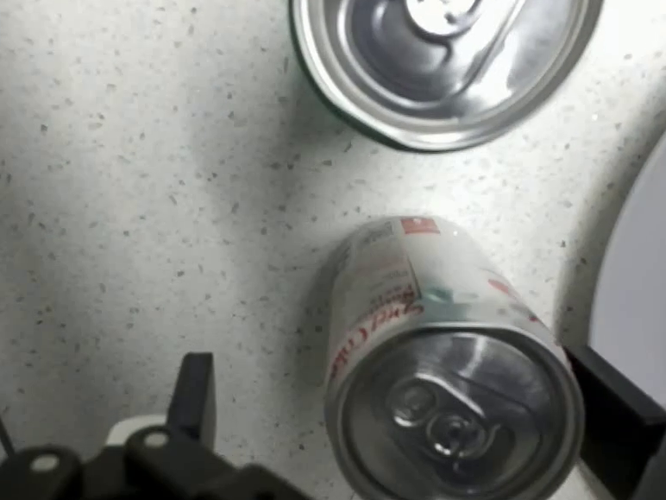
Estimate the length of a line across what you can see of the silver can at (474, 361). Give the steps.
True size ≈ 5.1 cm
Opposite edges: (329, 361), (567, 361)
Size in pixels = 567 - 329 = 238 px
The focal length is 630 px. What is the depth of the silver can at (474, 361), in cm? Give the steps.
Distance from the camera = focal length * true size / size in pixels = 630 * 5.1 / 238 = 13.5 cm
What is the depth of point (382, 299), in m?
0.154
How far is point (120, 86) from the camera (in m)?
0.223
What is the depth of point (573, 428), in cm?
13.7
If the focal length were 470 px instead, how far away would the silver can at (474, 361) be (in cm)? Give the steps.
Distance from the camera = focal length * true size / size in pixels = 470 * 5.1 / 238 = 10.1 cm
